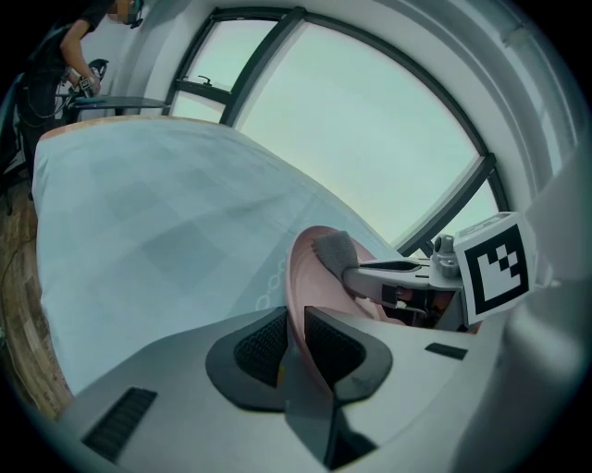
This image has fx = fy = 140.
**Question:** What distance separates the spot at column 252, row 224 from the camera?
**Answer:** roughly 17.0 centimetres

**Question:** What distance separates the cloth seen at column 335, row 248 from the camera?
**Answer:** roughly 17.5 centimetres

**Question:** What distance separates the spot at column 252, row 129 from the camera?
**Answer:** roughly 84.0 centimetres

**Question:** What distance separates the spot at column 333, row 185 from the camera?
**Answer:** roughly 88.4 centimetres

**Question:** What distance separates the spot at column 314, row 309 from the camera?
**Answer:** roughly 9.7 centimetres

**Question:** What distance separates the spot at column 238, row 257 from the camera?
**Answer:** roughly 12.8 centimetres

